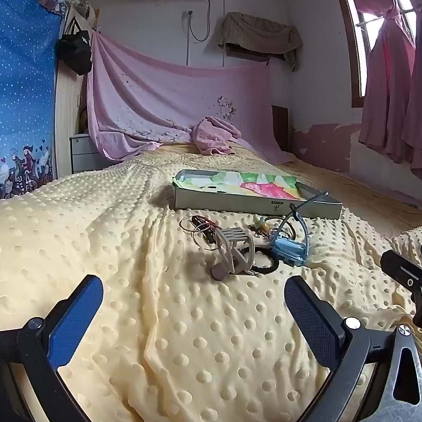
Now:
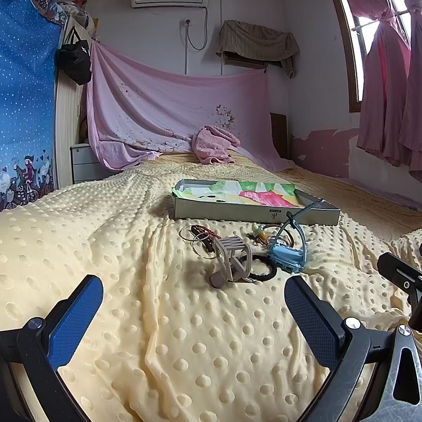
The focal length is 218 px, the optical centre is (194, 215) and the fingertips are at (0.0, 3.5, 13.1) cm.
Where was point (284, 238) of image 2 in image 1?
[286, 231]
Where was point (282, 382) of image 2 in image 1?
[285, 378]
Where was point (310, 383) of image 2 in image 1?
[312, 379]
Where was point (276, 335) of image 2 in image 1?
[279, 329]
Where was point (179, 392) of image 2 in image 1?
[179, 389]
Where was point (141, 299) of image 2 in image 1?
[140, 291]
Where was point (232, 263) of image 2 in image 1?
[234, 254]
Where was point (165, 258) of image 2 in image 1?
[165, 248]
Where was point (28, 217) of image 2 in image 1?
[24, 207]
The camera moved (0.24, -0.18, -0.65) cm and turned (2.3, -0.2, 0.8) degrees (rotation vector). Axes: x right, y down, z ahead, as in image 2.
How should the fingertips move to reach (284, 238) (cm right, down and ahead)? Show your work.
Same point in image 1: (286, 231)
Lens distortion: small
With the camera's turn undone = (286, 231) rotated by (-2.3, 0.2, -0.8) degrees = (288, 239)
Shift in x = 288 - 284 = 4 px, too small to triangulate
Depth ≈ 32.9 cm
Right of the camera ≈ 14.6 cm
Down from the camera ≈ 3.7 cm
From the fingertips = (right, down, depth) - fingertips = (14.6, 3.7, 32.9) - (0.0, 3.5, 13.1) = (14.6, 0.2, 19.8) cm
Would the fingertips close on that exact spot? no
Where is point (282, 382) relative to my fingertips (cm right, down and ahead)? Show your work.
Same point in image 1: (285, 378)
Lens distortion: too large to triangulate
Depth ≈ 11.9 cm
Right of the camera ≈ 6.8 cm
Down from the camera ≈ 12.8 cm
From the fingertips = (right, down, depth) - fingertips = (6.8, 12.8, 11.9) - (0.0, 3.5, 13.1) = (6.8, 9.3, -1.2) cm
Would the fingertips close on that exact spot? no
